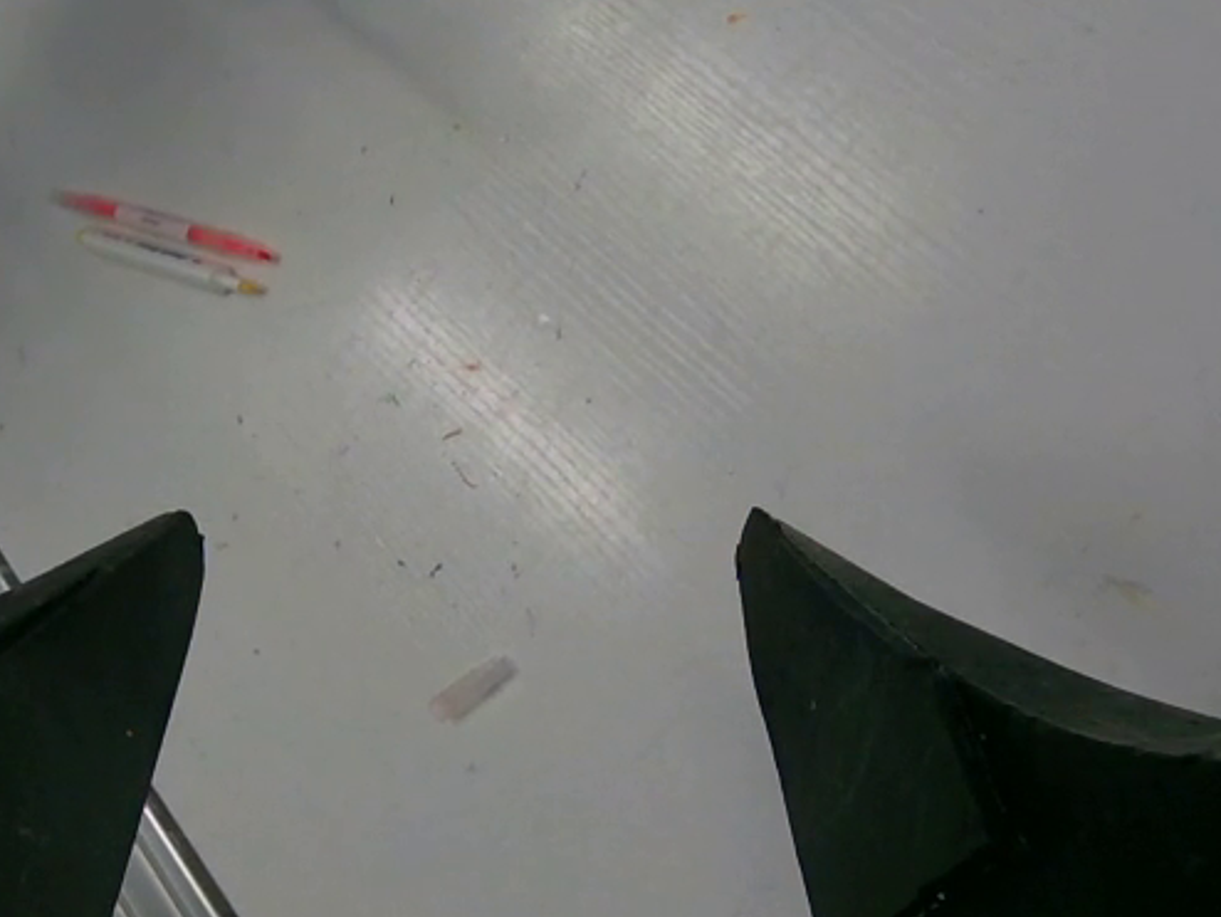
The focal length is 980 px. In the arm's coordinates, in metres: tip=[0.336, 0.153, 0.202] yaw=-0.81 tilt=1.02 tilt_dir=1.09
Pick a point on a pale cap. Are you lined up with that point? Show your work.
Pale cap: at (473, 685)
Going straight down, the gripper lands at: (760, 510)
Offset right in the image ≈ -0.107 m
Offset up in the image ≈ -0.066 m
Image right, in the arm's axes = (cos(yaw), sin(yaw)) = (cos(-0.81), sin(-0.81)) = (0.689, -0.724)
Image up, in the arm's axes = (-sin(yaw), cos(yaw)) = (0.724, 0.689)
Move = offset right * image right + offset up * image up = -0.107 * (0.689, -0.724) + (-0.066) * (0.724, 0.689) = (-0.122, 0.032) m
New position = tip + move = (0.336, 0.153) + (-0.122, 0.032) = (0.214, 0.185) m
Distance to move = sqrt((-0.122)^2 + 0.032^2) = 0.126 m
Lined up (within 0.02 m)? 0.126 >= 0.02, so no
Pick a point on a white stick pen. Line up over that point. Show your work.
White stick pen: at (176, 263)
Going straight down, the gripper lands at: (760, 510)
Offset right in the image ≈ -0.259 m
Offset up in the image ≈ 0.108 m
Image right, in the arm's axes = (cos(yaw), sin(yaw)) = (cos(-0.81), sin(-0.81)) = (0.689, -0.724)
Image up, in the arm's axes = (-sin(yaw), cos(yaw)) = (0.724, 0.689)
Move = offset right * image right + offset up * image up = -0.259 * (0.689, -0.724) + 0.108 * (0.724, 0.689) = (-0.100, 0.262) m
New position = tip + move = (0.336, 0.153) + (-0.100, 0.262) = (0.236, 0.415) m
Distance to move = sqrt((-0.100)^2 + 0.262^2) = 0.280 m
Lined up before the move (within 0.02 m)? 0.280 >= 0.02, so no
